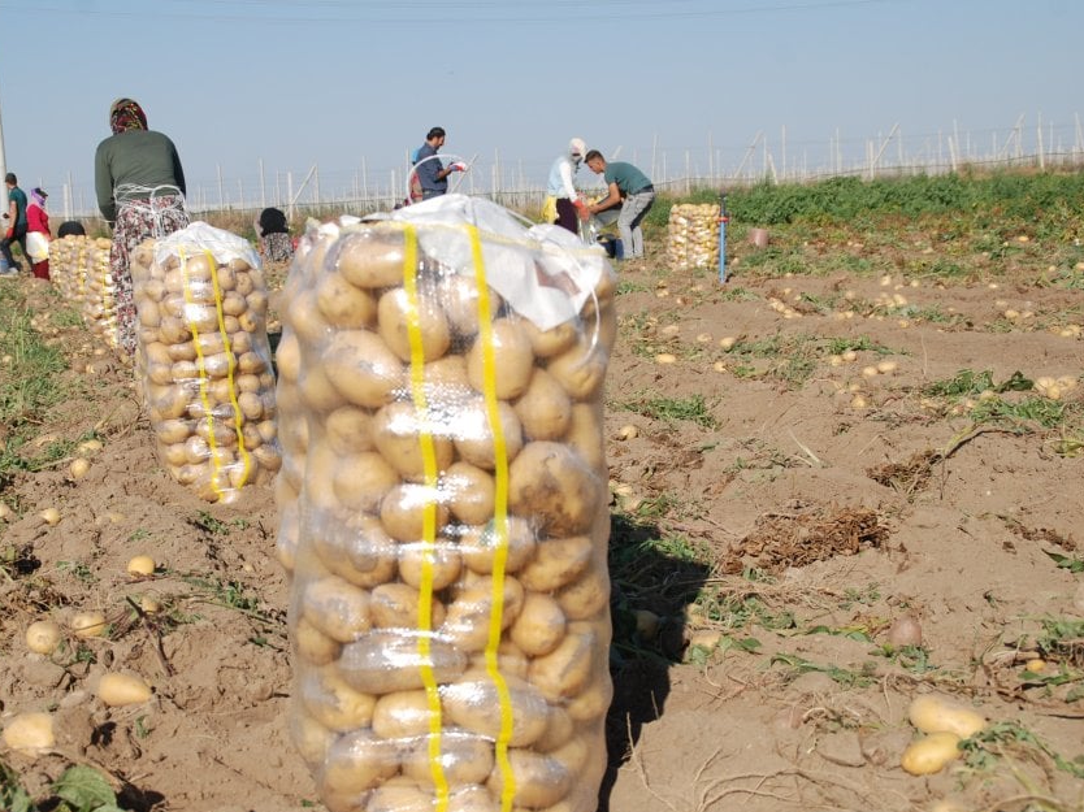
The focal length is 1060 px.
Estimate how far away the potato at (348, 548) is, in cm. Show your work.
Opposite edges: (312, 548), (397, 548)
Physical span ≈ 17.9 cm
Span in the image = 397 − 312 = 85 px
Depth = focal length × physical span ÷ span in the image = 1060 × 17.9 ÷ 85 = 223.2 cm
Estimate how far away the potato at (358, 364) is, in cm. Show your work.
Opposite edges: (324, 369), (403, 369)
Physical span ≈ 16.5 cm
Span in the image = 403 − 324 = 79 px
Depth = focal length × physical span ÷ span in the image = 1060 × 16.5 ÷ 79 = 221.4 cm
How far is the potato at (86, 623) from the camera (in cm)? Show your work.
Opposite edges: (69, 625), (108, 625)
Physical span ≈ 12.9 cm
Span in the image = 108 − 69 = 39 px
Depth = focal length × physical span ÷ span in the image = 1060 × 12.9 ÷ 39 = 350.6 cm
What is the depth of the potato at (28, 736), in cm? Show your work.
Opposite edges: (1, 735), (55, 735)
Physical span ≈ 14.6 cm
Span in the image = 55 − 1 = 54 px
Depth = focal length × physical span ÷ span in the image = 1060 × 14.6 ÷ 54 = 286.6 cm
